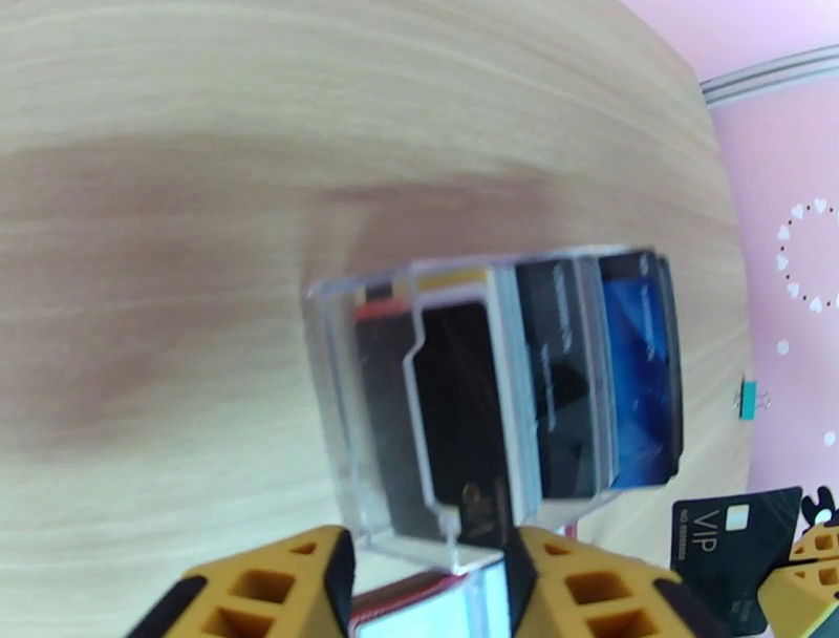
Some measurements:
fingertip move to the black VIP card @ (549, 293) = 0.038 metres right, 0.031 metres up and 0.069 metres forward
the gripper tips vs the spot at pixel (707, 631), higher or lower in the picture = higher
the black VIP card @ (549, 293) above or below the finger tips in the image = above
